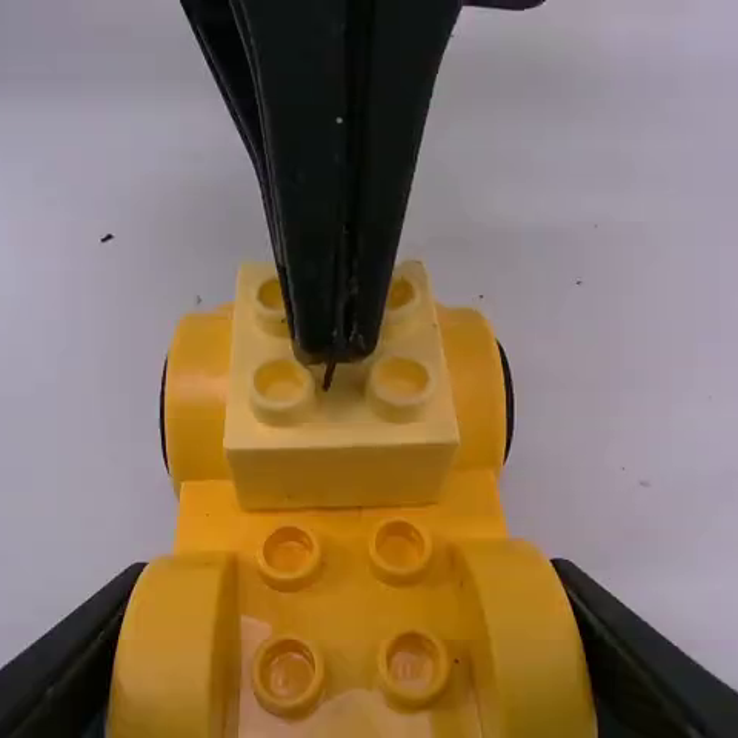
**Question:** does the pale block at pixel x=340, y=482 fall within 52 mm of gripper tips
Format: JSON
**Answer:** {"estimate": true}

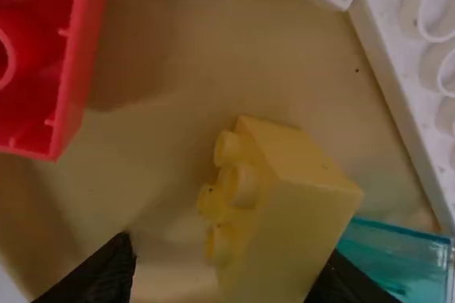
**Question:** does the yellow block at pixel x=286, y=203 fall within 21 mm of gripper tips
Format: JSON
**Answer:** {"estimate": false}

